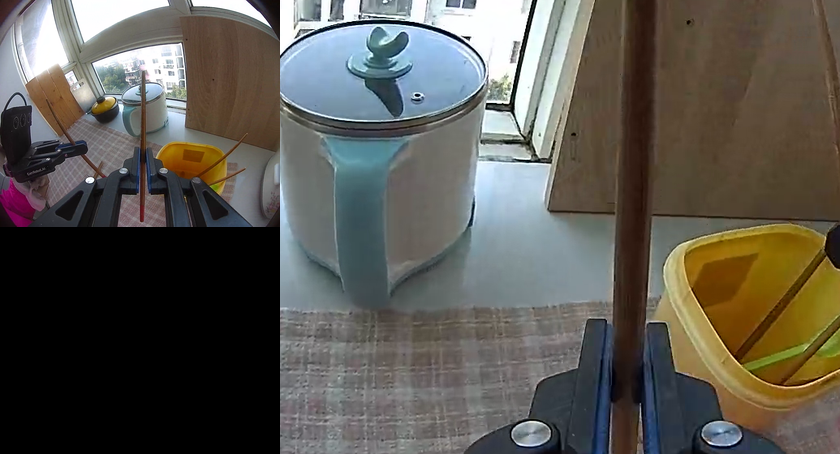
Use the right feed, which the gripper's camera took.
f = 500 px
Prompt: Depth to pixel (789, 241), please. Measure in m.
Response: Roughly 0.326 meters

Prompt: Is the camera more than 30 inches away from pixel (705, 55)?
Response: Nope

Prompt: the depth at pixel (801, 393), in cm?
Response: Roughly 22.1 centimeters

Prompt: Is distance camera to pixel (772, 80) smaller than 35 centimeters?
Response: Nope

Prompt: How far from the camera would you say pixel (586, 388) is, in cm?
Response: Roughly 9.5 centimeters

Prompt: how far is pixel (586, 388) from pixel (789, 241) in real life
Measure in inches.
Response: Roughly 11.0 inches

